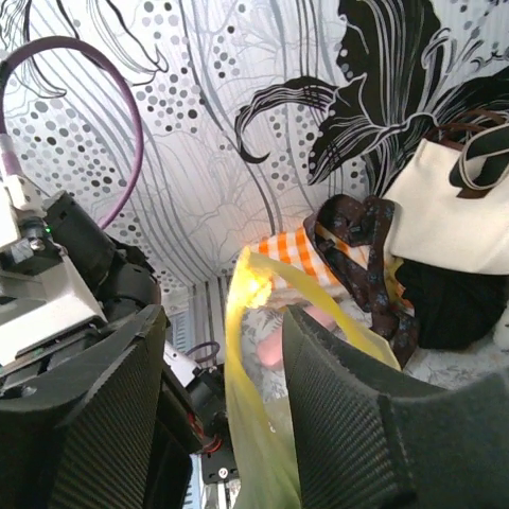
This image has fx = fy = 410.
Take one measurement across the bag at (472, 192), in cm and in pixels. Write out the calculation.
Actual size ≈ 20.5 cm
Edges: (472, 138), (472, 271)
Apparent size = 271 - 138 = 133 px
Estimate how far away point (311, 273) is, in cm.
76.2
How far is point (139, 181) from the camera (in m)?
0.748
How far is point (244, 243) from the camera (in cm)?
89.0
